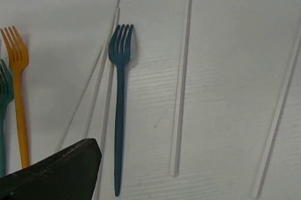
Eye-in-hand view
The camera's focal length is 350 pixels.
- How far the fingers are from the orange fork at x=17, y=95, in m?
- 0.296 m
- gripper pushed 0.3 m where it points... still short of the blue fork at x=119, y=109? Yes or no?
- no
- How far forward must the end effector still travel before its fingertips draw level with the teal fork at x=2, y=118, in m?
- 0.144 m
- The gripper needs to line up with the blue fork at x=119, y=109; what side-to-side move does that take, in m?
- left: 0.082 m
- Based on this wrist cam shot, is the teal fork at x=2, y=118 left of where the TCP is now? Yes or no?
- yes
